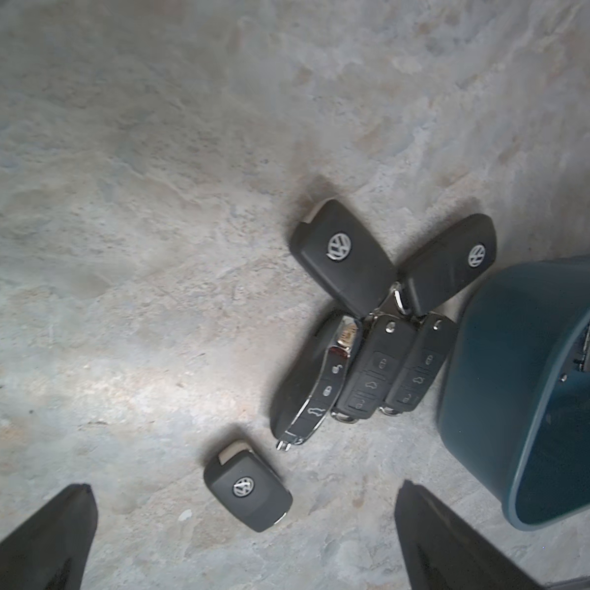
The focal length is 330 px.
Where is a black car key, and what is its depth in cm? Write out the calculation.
Location: (334, 247)
Edges: (319, 284), (370, 233)
Span in pixels = sqrt((370 - 319)^2 + (284 - 233)^2) = 72 px
Actual span: about 3.4 cm
Distance = focal length * actual span / span in pixels = 330 * 3.4 / 72 = 15.6 cm
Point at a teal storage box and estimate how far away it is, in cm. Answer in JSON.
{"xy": [560, 435], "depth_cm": 29.3}
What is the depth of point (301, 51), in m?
0.140
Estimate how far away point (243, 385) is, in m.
0.185
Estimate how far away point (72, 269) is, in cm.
14.0
